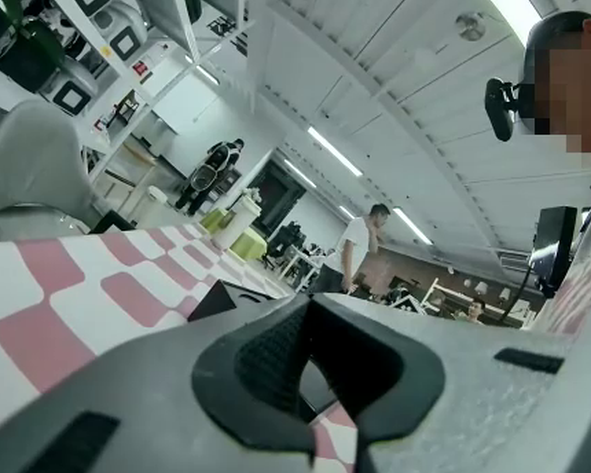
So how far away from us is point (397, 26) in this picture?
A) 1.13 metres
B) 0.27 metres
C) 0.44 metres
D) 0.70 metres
A) 1.13 metres
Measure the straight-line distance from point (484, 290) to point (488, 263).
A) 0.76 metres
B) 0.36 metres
A) 0.76 metres
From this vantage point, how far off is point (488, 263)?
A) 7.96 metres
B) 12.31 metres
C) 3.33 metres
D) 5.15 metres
C) 3.33 metres
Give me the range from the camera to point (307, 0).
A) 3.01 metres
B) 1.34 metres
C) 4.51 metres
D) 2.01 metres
B) 1.34 metres
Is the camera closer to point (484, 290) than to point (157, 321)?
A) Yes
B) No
B) No
